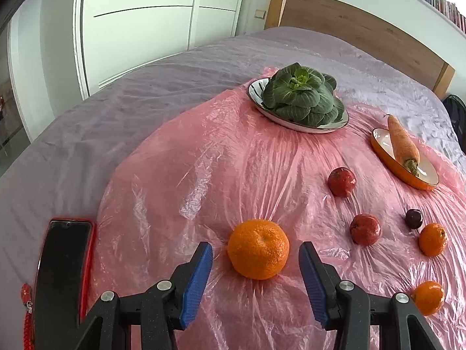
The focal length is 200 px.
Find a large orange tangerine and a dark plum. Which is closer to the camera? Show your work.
Large orange tangerine: pixel (258, 249), depth ≈ 12.8 cm
Dark plum: pixel (413, 218), depth ≈ 19.5 cm
Comparison: 12.8 < 19.5
Closer: large orange tangerine
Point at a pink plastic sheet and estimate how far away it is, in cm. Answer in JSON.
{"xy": [200, 176], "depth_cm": 16.7}
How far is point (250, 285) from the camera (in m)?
0.136
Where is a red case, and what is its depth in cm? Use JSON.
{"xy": [88, 268], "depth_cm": 11.9}
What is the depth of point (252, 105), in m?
0.294
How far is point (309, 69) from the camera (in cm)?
26.9
